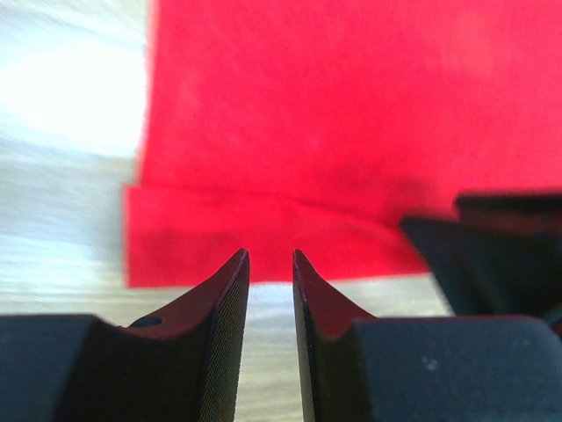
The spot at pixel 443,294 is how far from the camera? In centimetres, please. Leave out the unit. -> 17.7
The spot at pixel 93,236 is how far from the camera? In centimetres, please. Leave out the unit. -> 17.7
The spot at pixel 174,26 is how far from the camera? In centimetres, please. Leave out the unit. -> 17.0
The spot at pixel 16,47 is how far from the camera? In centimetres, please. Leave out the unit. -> 15.3
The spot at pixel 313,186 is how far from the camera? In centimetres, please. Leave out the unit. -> 21.0
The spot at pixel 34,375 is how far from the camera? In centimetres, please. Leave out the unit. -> 3.1
